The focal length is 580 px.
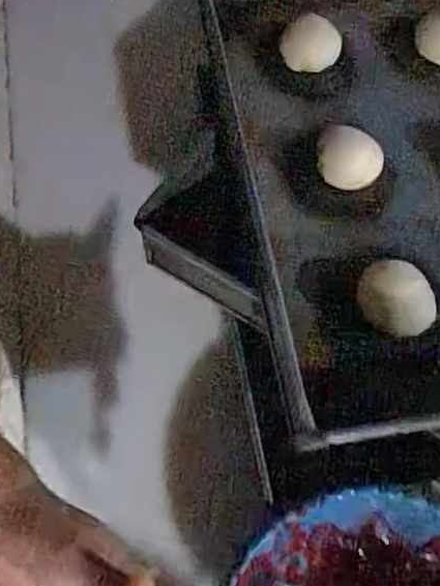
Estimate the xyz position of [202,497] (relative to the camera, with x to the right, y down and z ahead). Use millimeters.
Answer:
(-13, 154, 470)

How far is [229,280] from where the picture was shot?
400 mm

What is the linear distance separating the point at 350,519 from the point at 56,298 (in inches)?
11.93

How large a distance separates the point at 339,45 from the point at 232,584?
40.0 cm

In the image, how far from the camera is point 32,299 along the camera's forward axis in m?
0.531

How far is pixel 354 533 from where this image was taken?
0.417m

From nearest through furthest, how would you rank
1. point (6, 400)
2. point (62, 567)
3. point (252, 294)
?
point (62, 567) < point (252, 294) < point (6, 400)

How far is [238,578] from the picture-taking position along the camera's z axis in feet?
1.301

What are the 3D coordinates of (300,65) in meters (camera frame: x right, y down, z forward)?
(0.068, -0.192, 0.468)

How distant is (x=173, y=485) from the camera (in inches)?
19.00

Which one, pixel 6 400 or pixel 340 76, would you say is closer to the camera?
pixel 340 76

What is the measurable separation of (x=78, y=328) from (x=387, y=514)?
0.291 metres

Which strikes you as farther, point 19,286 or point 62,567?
point 19,286

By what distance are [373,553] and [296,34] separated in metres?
0.395

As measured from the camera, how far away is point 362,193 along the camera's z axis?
42.3 cm

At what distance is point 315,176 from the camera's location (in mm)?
430

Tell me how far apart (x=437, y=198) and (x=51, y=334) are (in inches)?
13.69

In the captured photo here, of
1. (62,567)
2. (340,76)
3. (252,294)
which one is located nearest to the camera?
(62,567)

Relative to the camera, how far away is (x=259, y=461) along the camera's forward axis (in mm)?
456

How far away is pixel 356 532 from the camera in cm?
41.7

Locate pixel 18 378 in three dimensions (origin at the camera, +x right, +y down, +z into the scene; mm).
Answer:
(-172, 70, 516)

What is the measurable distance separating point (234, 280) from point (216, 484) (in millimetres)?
170

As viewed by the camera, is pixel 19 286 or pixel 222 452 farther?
pixel 19 286
